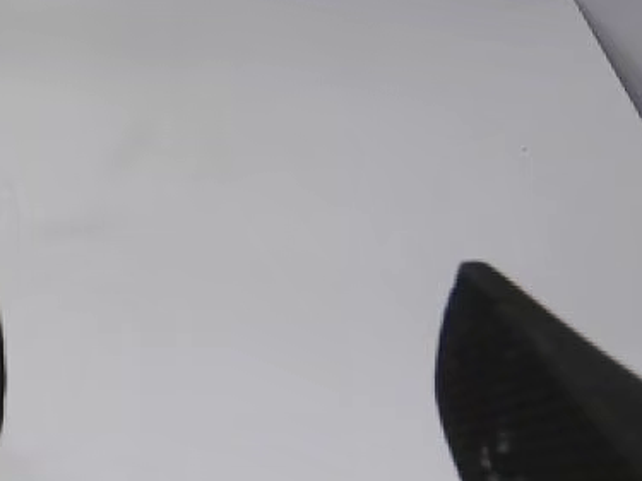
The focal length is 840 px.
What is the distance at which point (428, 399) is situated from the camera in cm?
40.5

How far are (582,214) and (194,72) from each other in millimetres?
258

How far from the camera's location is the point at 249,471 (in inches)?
14.56

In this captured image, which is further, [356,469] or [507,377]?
[356,469]

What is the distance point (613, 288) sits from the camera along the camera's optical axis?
1.524ft

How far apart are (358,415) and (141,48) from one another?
0.305 metres

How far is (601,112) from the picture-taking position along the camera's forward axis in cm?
56.7

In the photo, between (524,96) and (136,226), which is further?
(524,96)

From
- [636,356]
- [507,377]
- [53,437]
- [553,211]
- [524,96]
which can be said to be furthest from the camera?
[524,96]

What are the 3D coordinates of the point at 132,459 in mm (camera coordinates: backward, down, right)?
(-366, 94, -81)

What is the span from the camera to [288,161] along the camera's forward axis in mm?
503

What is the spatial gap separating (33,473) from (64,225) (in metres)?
0.142

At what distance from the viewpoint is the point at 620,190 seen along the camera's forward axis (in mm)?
516

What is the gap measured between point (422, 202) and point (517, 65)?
0.536 feet

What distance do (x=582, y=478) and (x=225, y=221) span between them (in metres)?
0.386

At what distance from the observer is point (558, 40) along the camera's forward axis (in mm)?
621

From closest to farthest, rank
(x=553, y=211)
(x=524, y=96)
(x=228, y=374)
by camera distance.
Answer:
(x=228, y=374), (x=553, y=211), (x=524, y=96)

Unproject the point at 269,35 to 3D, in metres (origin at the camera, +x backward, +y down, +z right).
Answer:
(-0.591, -0.147, -0.036)

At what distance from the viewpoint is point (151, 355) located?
0.402m

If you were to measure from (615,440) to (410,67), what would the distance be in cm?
51.7

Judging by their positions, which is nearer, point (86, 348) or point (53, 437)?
point (53, 437)

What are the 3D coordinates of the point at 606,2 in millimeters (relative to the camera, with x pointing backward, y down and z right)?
(-625, -174, 207)

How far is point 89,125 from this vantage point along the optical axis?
506 millimetres
